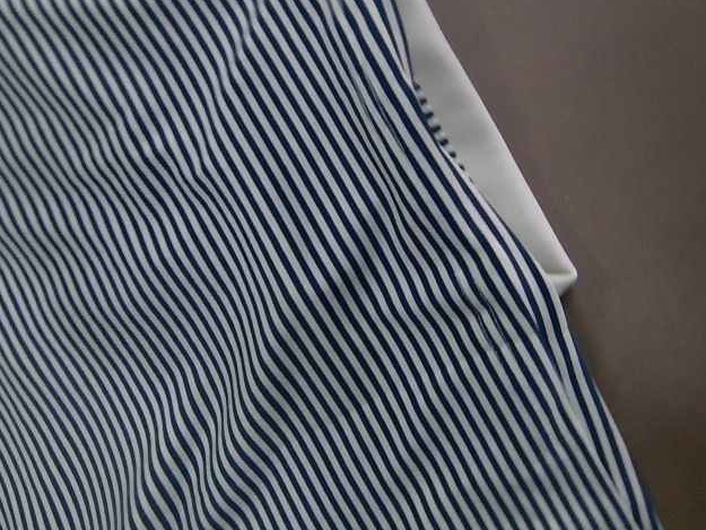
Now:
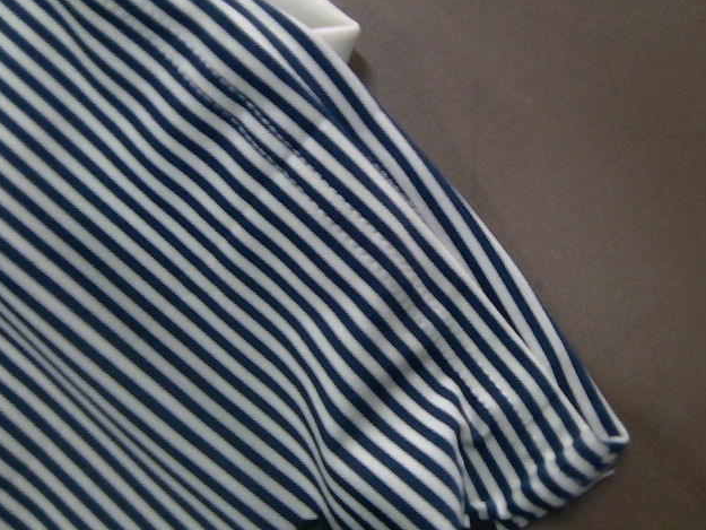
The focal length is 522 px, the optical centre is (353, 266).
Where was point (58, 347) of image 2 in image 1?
[320, 395]
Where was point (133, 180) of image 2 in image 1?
[391, 308]
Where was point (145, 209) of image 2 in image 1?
[393, 328]
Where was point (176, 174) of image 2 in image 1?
[420, 313]
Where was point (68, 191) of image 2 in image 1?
[350, 305]
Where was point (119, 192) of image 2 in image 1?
[380, 313]
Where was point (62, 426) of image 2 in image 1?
[309, 438]
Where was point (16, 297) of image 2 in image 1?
[303, 359]
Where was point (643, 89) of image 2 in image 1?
out of view
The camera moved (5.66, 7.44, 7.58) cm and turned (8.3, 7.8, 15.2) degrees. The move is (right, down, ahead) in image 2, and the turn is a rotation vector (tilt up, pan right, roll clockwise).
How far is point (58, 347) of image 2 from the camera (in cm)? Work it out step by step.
Match in image 1: (320, 395)
Lens distortion: small
Without the rotation = (320, 395) rotated by (-8.3, -7.8, -15.2) degrees = (293, 495)
Parallax in x = 293 - 58 = 235 px
Pixels from centre = 293 - 353 = -60 px
Depth = (focal length × move right - pixels from centre × move ahead) / parallax = (522 × 5.66 - (-60) × 7.58) / 235 = (2954.52 - (-454.8)) / 235 = 3409.32 / 235 = 14.5 cm
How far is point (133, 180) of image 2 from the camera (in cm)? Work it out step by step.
Match in image 1: (391, 308)
Lens distortion: small
Without the rotation = (391, 308) rotated by (-8.3, -7.8, -15.2) degrees = (341, 382)
Parallax in x = 341 - 133 = 208 px
Pixels from centre = 341 - 353 = -12 px
Depth = (focal length × move right - pixels from centre × move ahead) / parallax = (522 × 5.66 - (-12) × 7.58) / 208 = (2954.52 - (-90.96)) / 208 = 3045.48 / 208 = 14.6 cm
